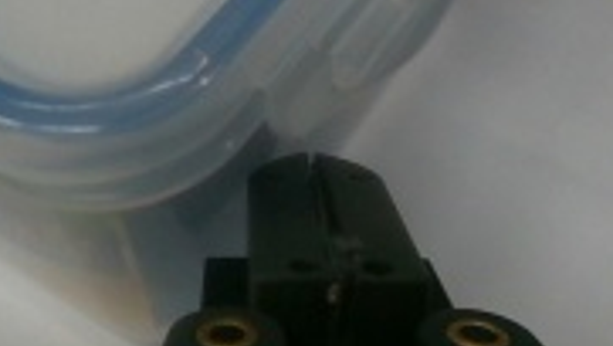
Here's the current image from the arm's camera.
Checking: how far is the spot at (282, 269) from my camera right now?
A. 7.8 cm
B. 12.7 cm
A. 7.8 cm
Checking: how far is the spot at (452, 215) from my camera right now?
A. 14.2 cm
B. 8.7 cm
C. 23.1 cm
A. 14.2 cm
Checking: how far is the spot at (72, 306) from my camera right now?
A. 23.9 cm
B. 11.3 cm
B. 11.3 cm
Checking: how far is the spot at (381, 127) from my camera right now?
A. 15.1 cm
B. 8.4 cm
A. 15.1 cm
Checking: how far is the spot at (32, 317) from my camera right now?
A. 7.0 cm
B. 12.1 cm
B. 12.1 cm
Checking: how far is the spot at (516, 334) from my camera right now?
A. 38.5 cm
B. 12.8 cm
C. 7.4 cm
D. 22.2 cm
C. 7.4 cm
